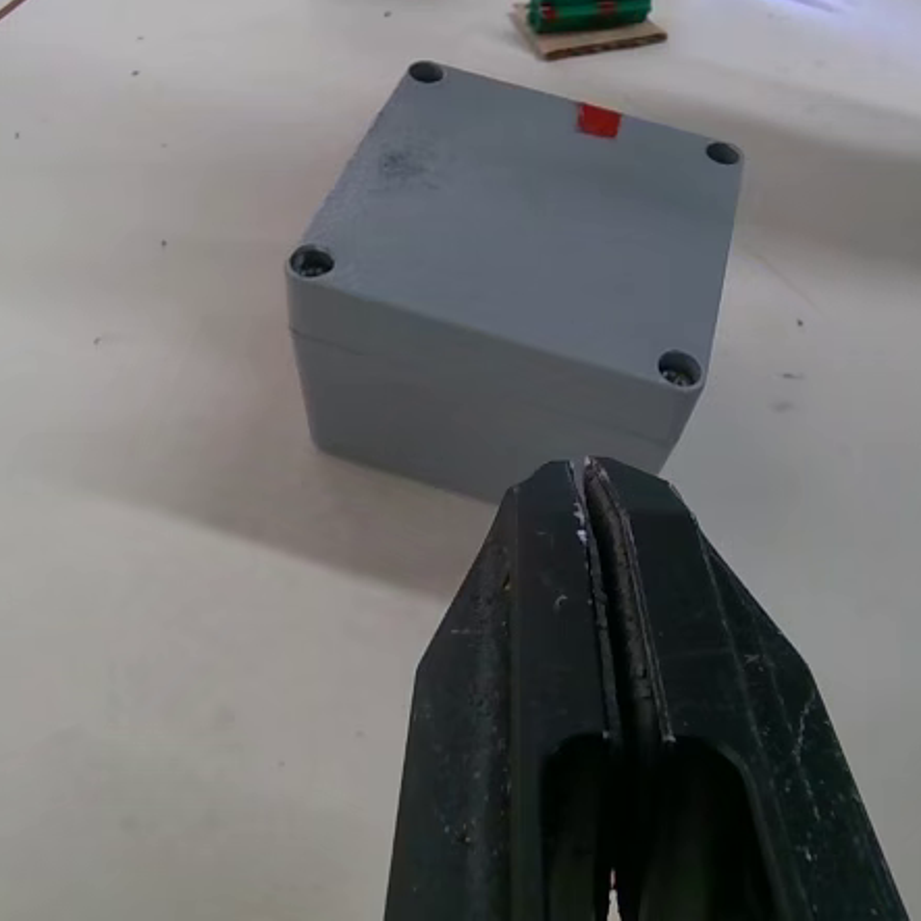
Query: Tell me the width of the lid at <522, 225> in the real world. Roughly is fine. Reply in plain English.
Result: 0.07 meters
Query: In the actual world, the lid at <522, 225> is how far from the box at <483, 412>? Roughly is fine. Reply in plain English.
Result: They're about 0.04 meters apart.
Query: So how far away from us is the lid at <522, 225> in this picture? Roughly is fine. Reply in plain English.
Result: 0.16 meters from the camera.
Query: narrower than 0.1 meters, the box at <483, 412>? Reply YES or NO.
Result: YES
